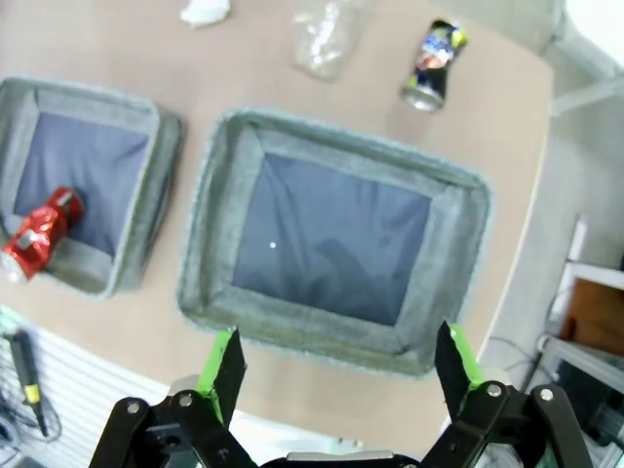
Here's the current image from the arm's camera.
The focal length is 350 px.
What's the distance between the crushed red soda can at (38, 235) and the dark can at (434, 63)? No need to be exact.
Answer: 0.48 metres.
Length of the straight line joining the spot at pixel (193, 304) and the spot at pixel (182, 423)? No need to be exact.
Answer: 0.28 metres.
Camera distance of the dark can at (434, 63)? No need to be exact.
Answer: 0.35 metres.
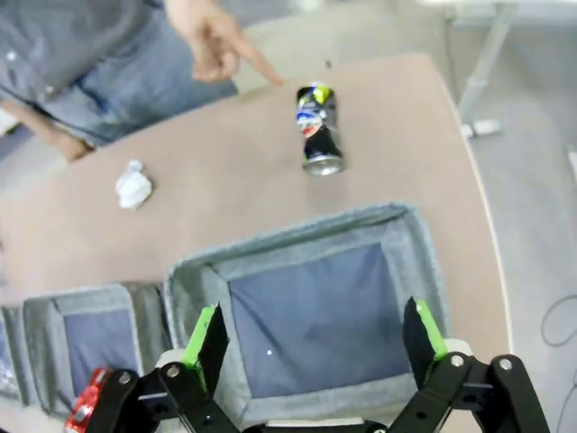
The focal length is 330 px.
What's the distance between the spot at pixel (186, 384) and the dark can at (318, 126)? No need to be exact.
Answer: 0.34 metres.
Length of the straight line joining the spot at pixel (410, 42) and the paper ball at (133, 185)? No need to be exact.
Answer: 1.43 metres.
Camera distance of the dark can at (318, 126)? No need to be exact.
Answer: 0.38 metres.
